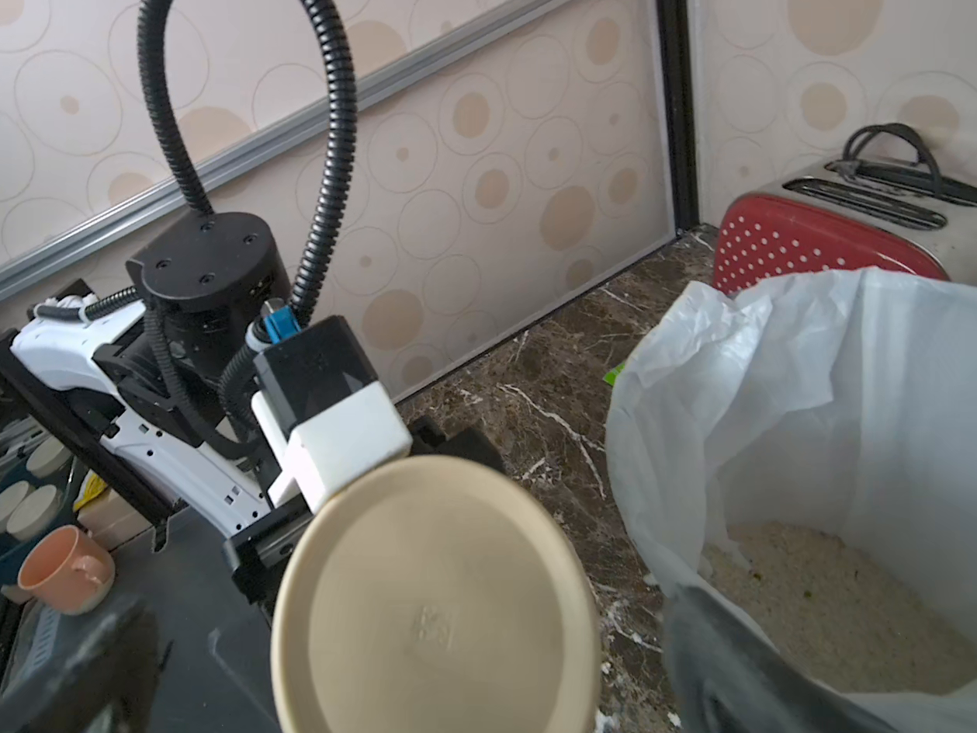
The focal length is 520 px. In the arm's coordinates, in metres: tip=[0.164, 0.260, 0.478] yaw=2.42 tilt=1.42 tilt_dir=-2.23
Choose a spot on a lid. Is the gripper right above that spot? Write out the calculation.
Lid: pixel (435, 627)
Where the gripper would land: (475, 711)
Offset right in the picture ≈ -0.007 m
Offset up in the picture ≈ 0.014 m
Picture right, in the arm's axes = (cos(yaw), sin(yaw)) = (cos(2.42), sin(2.42)) = (-0.751, 0.661)
Picture up, in the arm's axes = (-sin(yaw), cos(yaw)) = (-0.661, -0.751)
Move = offset right × picture right + offset up × picture up = -0.007 × (-0.751, 0.661) + 0.014 × (-0.661, -0.751) = (-0.004, -0.015) m
Target = tip + move = (0.164, 0.260) + (-0.004, -0.015) = (0.160, 0.245) m
Length of the move = √((-0.004)² + (-0.015)²) = 0.016 m
Lined up (within 0.02 m)? 0.016 < 0.02, so yes
